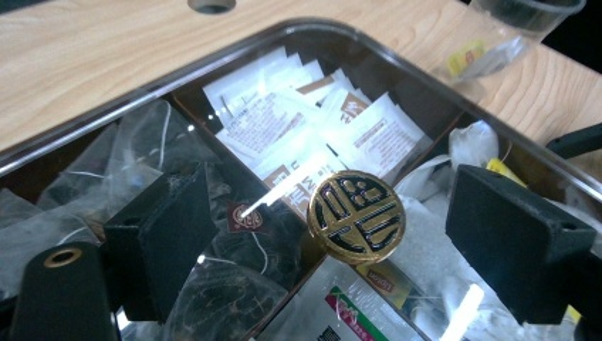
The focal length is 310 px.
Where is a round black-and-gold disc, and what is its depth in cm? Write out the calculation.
Position in the image: (357, 213)
Opposite edges: (312, 195), (400, 239)
Size in pixels = √((400 - 312)² + (239 - 195)²) = 98 px
Real size ≈ 3.1 cm
Depth = focal length · real size / size in pixels = 310 · 3.1 / 98 = 9.8 cm
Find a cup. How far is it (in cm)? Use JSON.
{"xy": [507, 24], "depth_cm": 23.2}
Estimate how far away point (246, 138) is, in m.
0.186
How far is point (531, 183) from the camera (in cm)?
18.0
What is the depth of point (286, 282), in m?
0.126
